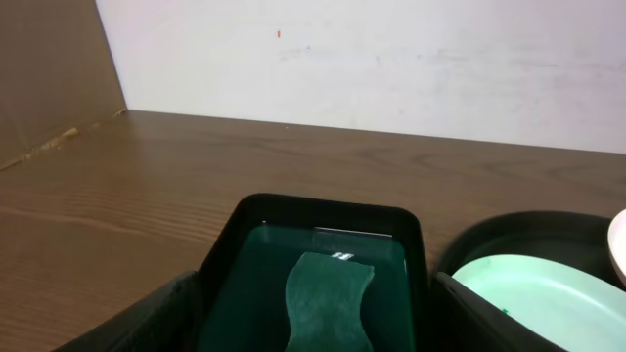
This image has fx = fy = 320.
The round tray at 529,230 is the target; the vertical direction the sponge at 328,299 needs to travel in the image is up.
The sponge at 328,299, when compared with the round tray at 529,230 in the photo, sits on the left.
